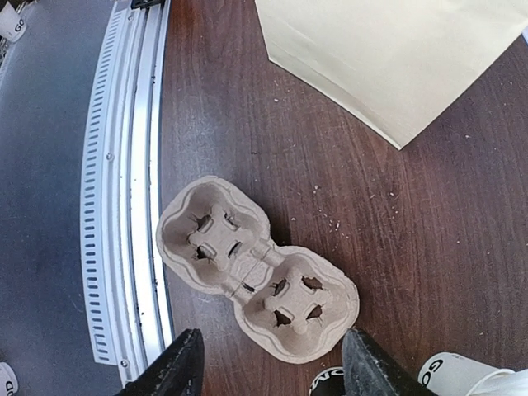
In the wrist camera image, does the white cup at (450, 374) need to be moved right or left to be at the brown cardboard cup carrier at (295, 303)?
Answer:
Left.
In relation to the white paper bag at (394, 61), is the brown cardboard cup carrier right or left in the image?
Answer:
Left.
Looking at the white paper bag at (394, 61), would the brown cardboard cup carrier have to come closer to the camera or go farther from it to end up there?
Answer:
Closer.
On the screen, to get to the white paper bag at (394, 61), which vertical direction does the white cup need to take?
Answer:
Up.
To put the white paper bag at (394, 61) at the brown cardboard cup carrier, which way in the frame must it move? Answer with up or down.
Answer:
Down.
